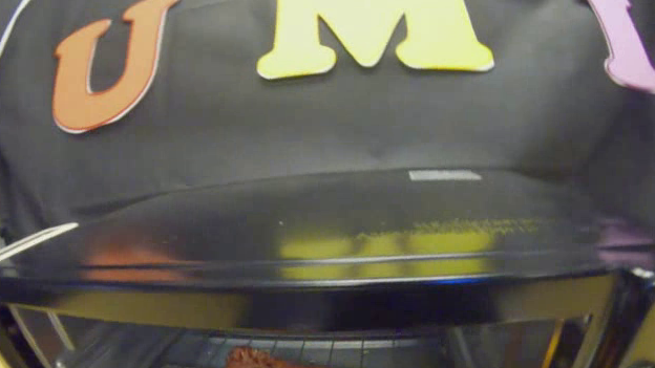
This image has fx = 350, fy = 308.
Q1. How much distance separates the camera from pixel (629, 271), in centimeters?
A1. Approx. 6.2 cm

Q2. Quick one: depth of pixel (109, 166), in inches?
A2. Approx. 18.2 in

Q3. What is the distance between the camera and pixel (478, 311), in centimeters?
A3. Approx. 7.4 cm

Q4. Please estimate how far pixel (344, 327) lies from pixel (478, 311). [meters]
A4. Approx. 0.035 m

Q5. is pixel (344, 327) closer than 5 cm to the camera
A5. Nope

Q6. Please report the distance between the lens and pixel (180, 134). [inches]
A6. Approx. 18.2 in

